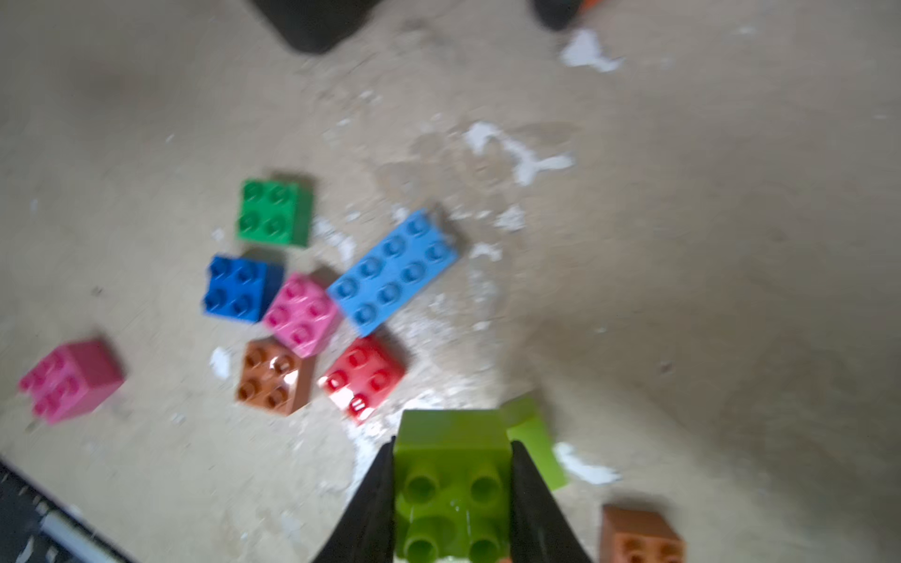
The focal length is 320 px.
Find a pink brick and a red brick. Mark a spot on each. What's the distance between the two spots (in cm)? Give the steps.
Pink brick: pixel (301, 314), depth ~ 16.8 cm
Red brick: pixel (363, 378), depth ~ 16.4 cm
Offset in the image plane ~ 4.6 cm
Depth offset = 16.8 - 16.4 = 0.4 cm
Straight-line distance = sqrt(offset in the image plane**2 + depth offset**2) = sqrt(4.6**2 + 0.4**2) = 4.6 cm
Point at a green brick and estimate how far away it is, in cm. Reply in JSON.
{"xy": [272, 211], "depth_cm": 17.2}
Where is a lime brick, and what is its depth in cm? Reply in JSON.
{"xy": [450, 507], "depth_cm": 8.1}
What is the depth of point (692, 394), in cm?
16.8
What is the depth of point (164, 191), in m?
0.20
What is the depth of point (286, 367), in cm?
16.8
